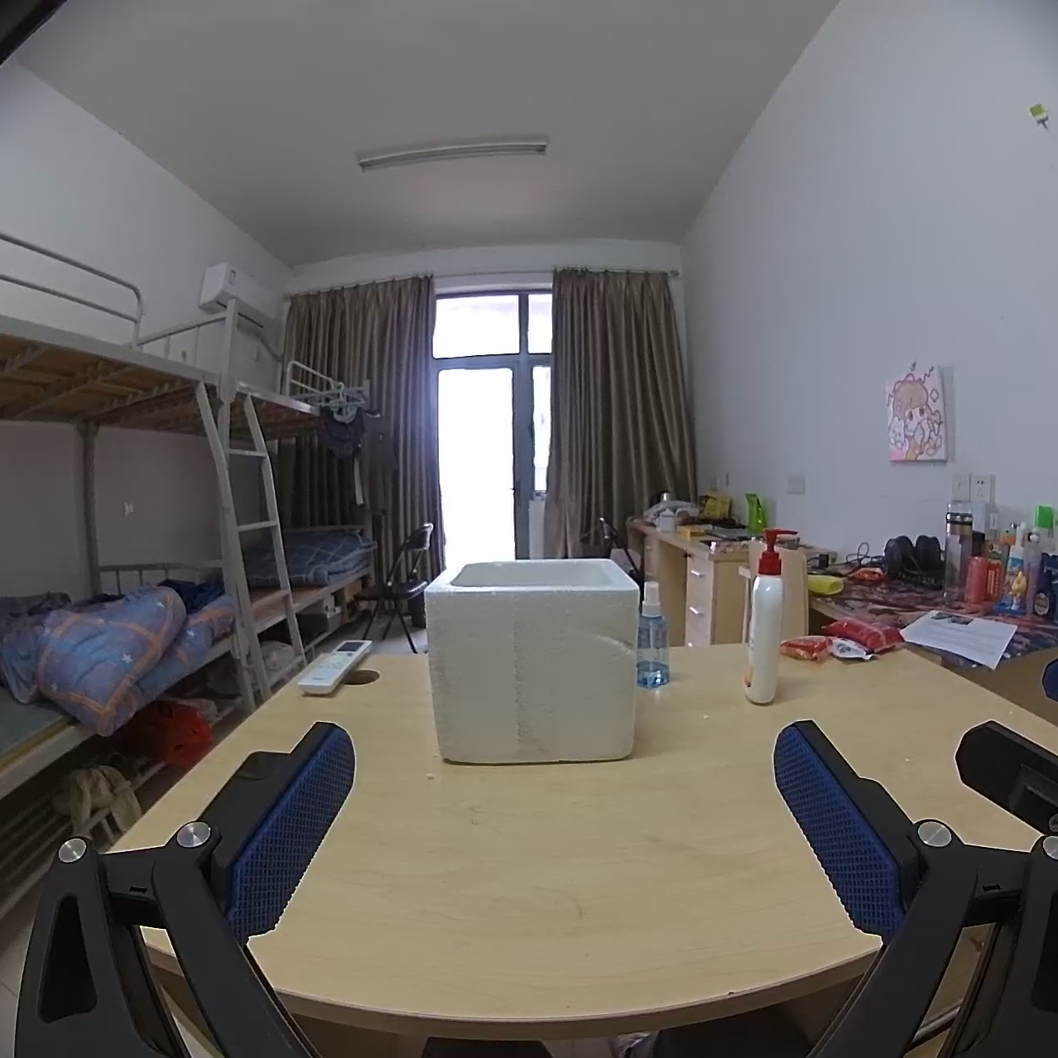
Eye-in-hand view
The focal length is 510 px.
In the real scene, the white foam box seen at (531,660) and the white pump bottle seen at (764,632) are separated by 27 cm, point to point.
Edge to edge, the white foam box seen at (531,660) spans 17 cm.
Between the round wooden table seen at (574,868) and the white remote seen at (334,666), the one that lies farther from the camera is the white remote.
